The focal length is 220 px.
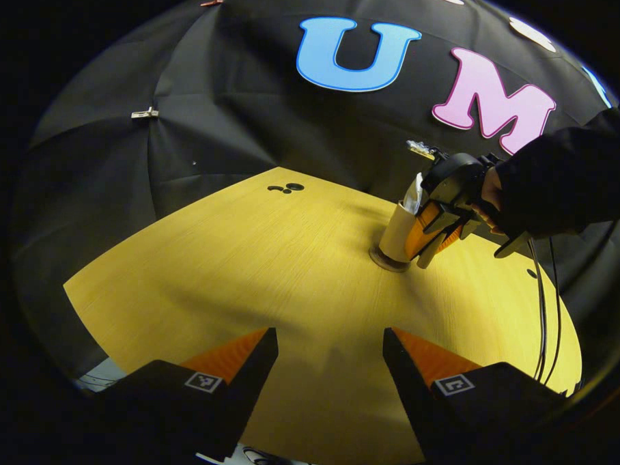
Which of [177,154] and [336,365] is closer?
[336,365]

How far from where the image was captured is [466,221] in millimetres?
254

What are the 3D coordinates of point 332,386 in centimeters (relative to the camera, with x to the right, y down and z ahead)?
(1.8, 18.4, 17.6)

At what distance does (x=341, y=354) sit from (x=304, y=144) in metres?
0.62

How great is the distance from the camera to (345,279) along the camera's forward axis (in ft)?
1.07

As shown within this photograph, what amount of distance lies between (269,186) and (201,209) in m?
0.20

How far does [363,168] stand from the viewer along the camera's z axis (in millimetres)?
607

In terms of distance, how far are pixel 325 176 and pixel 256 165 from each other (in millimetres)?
235

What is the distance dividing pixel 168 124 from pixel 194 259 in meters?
0.55

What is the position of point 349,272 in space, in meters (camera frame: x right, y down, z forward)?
(0.064, 0.074, 0.344)

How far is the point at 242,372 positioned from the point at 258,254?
26.3 centimetres

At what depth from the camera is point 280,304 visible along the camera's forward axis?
0.885 feet

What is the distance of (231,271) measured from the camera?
30.2 centimetres

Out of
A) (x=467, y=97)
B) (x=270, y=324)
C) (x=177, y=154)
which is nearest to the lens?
(x=270, y=324)

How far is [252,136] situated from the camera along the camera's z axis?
0.63 metres

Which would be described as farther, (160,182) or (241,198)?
(160,182)

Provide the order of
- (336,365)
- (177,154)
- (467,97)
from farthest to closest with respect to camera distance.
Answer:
(177,154)
(467,97)
(336,365)

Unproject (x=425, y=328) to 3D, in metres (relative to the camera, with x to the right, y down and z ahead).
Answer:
(0.163, 0.158, 0.257)

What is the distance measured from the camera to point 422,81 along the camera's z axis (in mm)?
375

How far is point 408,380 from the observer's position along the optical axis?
0.08 m

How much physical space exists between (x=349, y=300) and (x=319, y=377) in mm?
135

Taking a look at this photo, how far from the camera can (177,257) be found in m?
0.30

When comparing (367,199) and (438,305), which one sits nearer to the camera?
(438,305)
